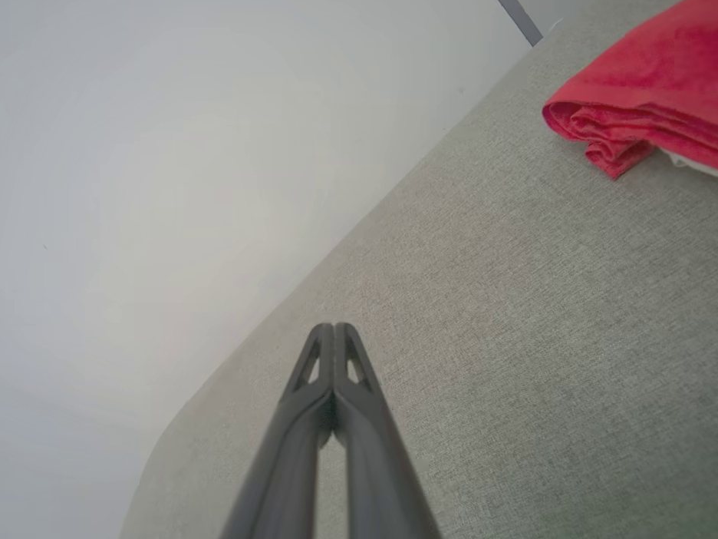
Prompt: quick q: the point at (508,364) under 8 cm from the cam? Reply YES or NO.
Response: NO

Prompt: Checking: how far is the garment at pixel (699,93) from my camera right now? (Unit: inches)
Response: 6.4 in

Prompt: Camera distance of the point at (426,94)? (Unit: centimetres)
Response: 58.1 cm

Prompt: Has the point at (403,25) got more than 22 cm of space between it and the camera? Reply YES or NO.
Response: YES

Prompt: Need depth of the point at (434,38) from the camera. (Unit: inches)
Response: 21.6 in

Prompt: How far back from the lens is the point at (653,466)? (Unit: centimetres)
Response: 13.3 cm

